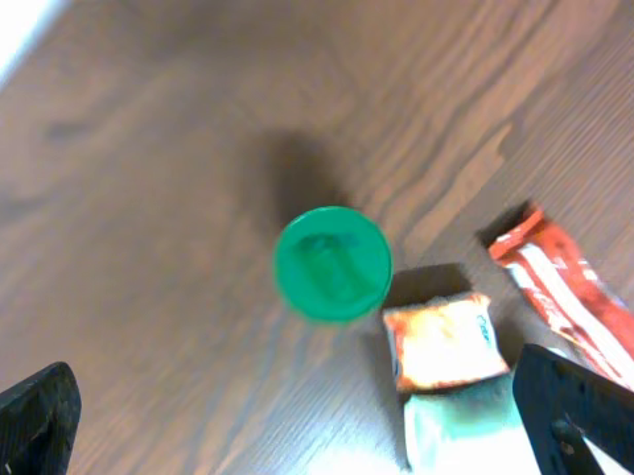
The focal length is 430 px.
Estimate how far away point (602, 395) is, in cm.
6.9
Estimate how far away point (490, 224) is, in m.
0.311
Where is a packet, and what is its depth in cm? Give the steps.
Pixel: (535, 251)
Edges: (575, 346), (623, 305)
Size in the image = √((623 − 575)² + (346 − 305)²) = 63 px
Real size ≈ 4.3 cm
Distance from the camera = focal length × real size / size in the image = 430 × 4.3 / 63 = 29.3 cm
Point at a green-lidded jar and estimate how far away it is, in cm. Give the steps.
Pixel: (333, 263)
Edges: (275, 264), (391, 264)
Size in the image = 391 − 275 = 116 px
Real size ≈ 6.5 cm
Distance from the camera = focal length × real size / size in the image = 430 × 6.5 / 116 = 24.1 cm
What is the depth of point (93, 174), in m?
0.345
